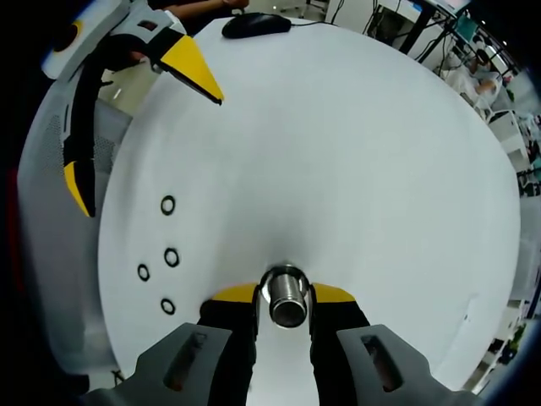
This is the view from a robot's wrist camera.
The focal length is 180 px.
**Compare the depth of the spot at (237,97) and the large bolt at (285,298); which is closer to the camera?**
the large bolt at (285,298)

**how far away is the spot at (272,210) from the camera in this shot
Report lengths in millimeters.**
147 mm

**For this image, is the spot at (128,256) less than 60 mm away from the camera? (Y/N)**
N

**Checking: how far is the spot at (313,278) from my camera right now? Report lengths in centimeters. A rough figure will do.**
14 cm

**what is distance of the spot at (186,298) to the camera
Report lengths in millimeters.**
136 mm

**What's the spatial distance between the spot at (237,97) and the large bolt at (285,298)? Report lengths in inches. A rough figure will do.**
7 in

